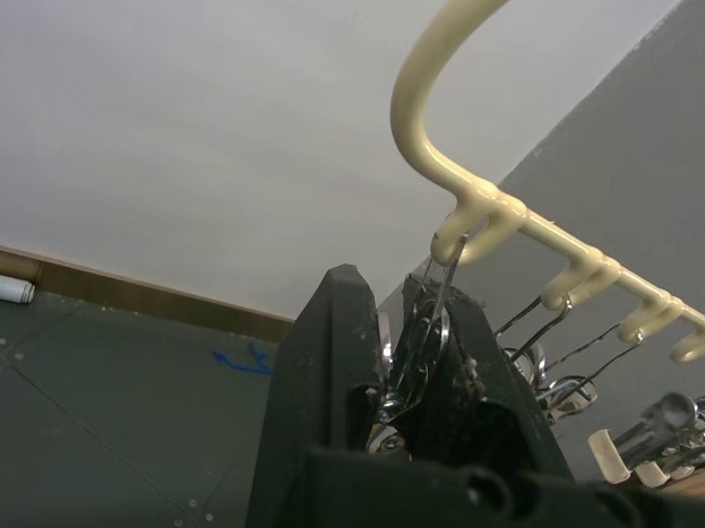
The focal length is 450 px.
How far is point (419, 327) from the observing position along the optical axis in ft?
0.26

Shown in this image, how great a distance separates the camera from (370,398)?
2.54 inches

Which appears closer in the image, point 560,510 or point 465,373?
point 560,510

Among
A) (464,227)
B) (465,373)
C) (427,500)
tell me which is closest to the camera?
(427,500)

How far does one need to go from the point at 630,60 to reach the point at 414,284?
957 millimetres

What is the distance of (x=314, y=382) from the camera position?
0.208 ft

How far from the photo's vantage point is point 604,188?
0.84 meters

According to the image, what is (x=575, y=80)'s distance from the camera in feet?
2.85

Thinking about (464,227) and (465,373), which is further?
(464,227)

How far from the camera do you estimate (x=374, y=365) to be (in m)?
0.07

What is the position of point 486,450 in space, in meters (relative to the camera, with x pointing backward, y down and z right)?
(-0.067, 0.028, 0.020)

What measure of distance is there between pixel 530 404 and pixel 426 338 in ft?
0.07

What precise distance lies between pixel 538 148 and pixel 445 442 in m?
0.98

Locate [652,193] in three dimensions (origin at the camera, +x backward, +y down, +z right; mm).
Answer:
(-789, -126, 538)

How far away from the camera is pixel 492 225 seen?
0.10 meters

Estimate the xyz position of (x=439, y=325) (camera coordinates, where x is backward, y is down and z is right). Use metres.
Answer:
(-0.078, 0.011, 0.015)

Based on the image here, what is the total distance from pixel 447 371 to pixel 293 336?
0.086 feet

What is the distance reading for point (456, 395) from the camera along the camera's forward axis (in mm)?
68

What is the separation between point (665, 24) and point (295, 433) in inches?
39.80

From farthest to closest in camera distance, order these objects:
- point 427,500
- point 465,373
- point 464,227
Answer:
1. point 464,227
2. point 465,373
3. point 427,500

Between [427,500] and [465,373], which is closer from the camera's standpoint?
[427,500]

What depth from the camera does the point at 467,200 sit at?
90mm
